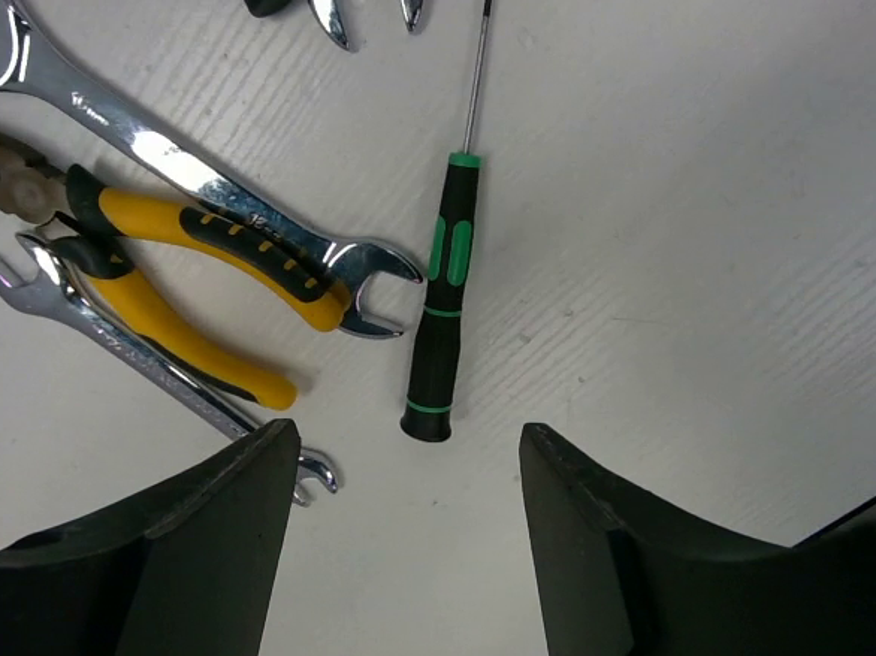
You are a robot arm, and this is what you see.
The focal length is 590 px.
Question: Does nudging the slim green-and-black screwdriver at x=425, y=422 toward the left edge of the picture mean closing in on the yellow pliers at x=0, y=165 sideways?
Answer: Yes.

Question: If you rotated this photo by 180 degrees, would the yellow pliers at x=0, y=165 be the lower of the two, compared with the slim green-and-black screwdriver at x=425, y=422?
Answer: Yes.

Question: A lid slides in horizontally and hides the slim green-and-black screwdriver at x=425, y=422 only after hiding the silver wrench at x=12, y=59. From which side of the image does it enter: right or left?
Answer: Left.

